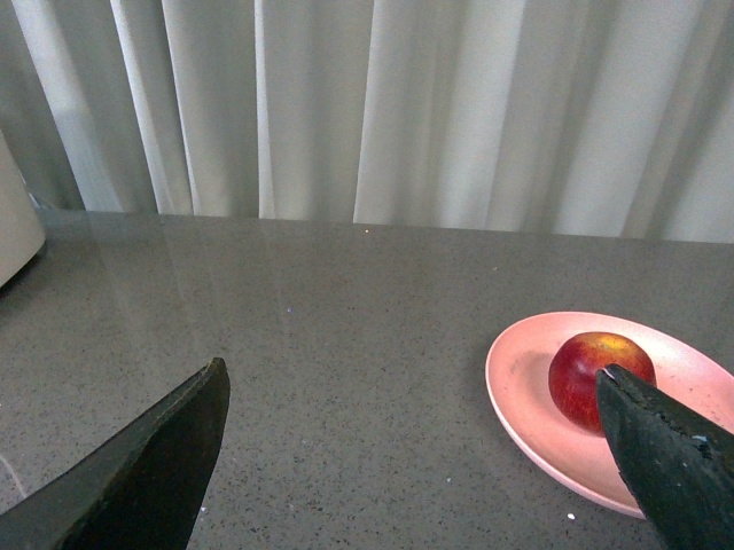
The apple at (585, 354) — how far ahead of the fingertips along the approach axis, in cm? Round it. 21 cm
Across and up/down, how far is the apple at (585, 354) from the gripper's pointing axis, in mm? 166 mm right, then 163 mm down
